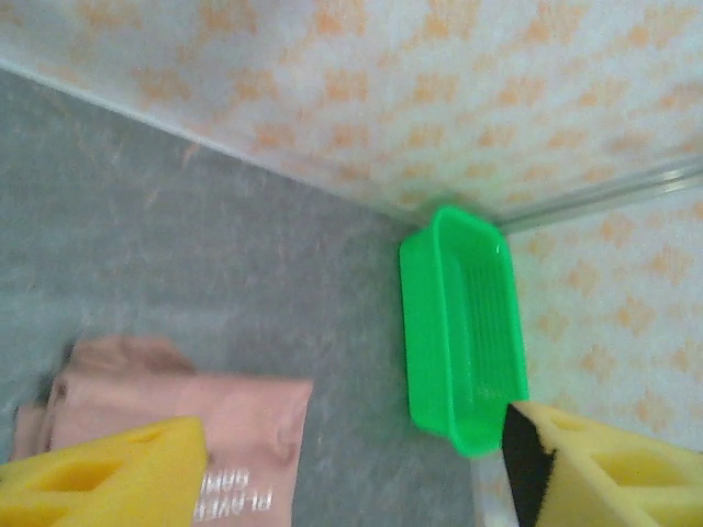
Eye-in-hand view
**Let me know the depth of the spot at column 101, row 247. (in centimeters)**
It's roughly 39.3 centimeters from the lens.

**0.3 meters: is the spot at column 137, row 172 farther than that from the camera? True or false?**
true

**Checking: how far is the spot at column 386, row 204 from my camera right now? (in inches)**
Depth: 28.3 inches.

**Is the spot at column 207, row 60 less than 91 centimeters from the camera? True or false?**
true

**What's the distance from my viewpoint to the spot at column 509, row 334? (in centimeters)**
About 77.7 centimeters from the camera.

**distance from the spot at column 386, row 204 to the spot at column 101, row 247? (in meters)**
That's roughly 0.443 meters.

